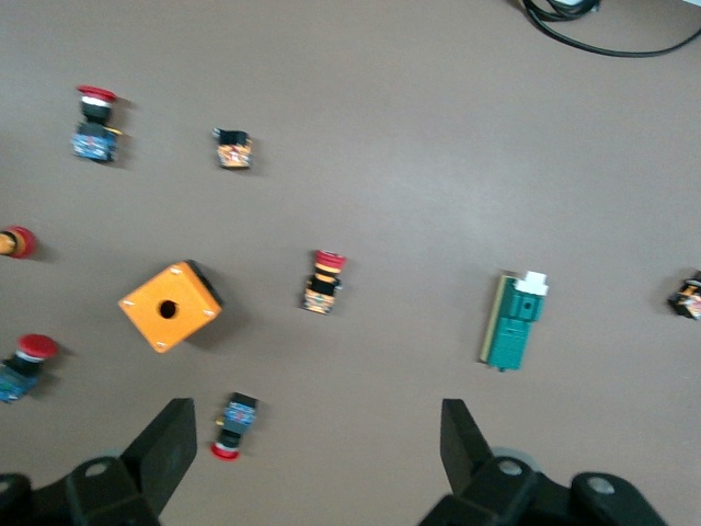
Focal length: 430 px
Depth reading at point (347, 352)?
Close to 0.563 m.
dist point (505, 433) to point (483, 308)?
That's roughly 0.187 m.
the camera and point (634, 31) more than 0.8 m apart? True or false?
False
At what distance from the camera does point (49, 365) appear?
0.526 m from the camera.
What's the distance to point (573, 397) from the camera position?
Its depth is about 0.604 m.
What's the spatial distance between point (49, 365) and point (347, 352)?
roughly 0.374 m
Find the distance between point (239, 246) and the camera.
0.530 m.
